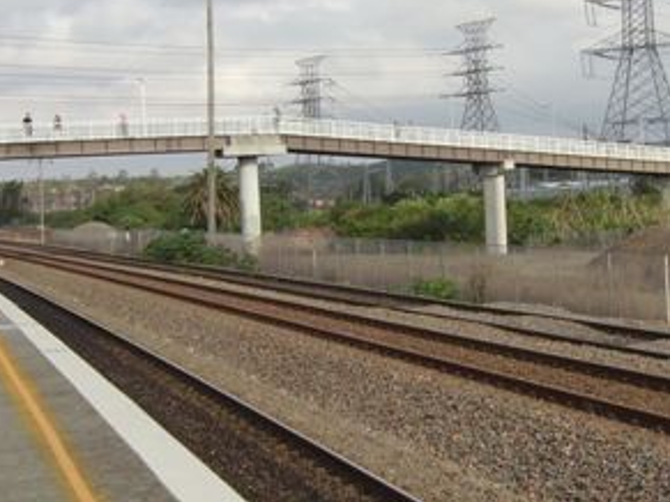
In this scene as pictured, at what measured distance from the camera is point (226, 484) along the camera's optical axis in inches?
389

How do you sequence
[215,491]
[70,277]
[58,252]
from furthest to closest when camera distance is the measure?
[58,252], [70,277], [215,491]

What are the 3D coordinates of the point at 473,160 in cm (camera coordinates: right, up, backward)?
(853, 560, -7388)

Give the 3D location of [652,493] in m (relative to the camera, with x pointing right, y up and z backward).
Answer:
(2.55, -1.95, -9.61)

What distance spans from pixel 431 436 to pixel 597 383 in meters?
3.65

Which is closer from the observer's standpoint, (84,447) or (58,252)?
(84,447)

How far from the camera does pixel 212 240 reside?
55.4 metres

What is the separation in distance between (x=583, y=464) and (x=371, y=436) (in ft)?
8.51

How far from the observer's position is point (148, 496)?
30.5ft

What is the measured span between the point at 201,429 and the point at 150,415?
3.35 ft

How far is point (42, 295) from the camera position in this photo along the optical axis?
3530cm

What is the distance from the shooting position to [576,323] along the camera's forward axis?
23916mm

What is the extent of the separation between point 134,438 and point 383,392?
14.4ft

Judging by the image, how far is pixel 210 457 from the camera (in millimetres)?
11273

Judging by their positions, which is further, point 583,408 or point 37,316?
point 37,316

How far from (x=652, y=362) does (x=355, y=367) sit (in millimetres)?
4347

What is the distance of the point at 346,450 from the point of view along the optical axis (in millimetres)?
11601

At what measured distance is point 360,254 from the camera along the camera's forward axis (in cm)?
4077

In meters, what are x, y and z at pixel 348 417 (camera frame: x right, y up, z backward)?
(0.16, -1.93, -13.83)

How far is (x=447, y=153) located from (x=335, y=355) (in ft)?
181

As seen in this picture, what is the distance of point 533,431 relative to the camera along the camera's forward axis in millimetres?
12264

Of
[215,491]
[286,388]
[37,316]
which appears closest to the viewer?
[215,491]
